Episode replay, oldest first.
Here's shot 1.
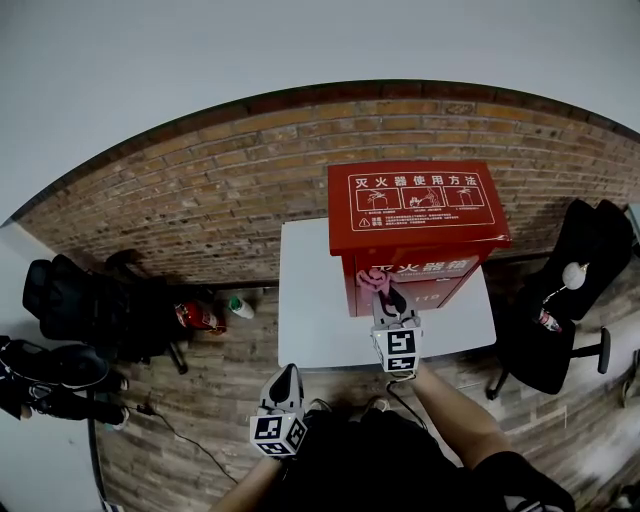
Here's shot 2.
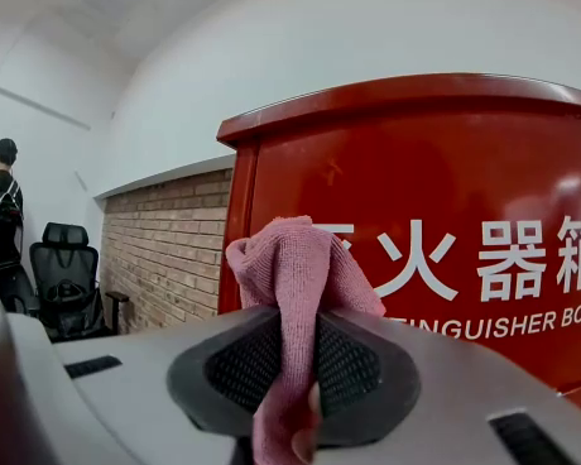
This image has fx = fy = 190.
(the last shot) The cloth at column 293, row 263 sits ten centimetres from the camera.
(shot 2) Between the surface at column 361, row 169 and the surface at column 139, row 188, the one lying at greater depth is the surface at column 139, row 188.
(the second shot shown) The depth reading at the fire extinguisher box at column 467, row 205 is eight centimetres.
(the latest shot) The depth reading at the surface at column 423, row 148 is nine centimetres.
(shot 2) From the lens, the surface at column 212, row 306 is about seventy-three centimetres away.
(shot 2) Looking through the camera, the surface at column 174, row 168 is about sixty-nine centimetres away.
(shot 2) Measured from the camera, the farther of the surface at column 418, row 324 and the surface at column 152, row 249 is the surface at column 152, row 249.
